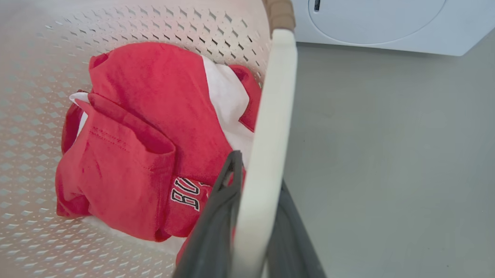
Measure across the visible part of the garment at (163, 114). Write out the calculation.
Real size ≈ 15.4 cm
Edges: (129, 234), (182, 49)
Size in pixels = sqrt((182 - 129)^2 + (234 - 49)^2) = 192 px
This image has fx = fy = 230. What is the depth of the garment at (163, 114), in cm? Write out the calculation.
Depth = focal length * real size / size in pixels = 230 * 15.4 / 192 = 18.4 cm
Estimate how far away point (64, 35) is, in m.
0.208
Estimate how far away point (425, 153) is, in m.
0.201
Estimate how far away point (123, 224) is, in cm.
18.2
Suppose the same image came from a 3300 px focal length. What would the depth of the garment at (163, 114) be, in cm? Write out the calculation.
Depth = focal length * real size / size in pixels = 3300 * 15.4 / 192 = 264.7 cm
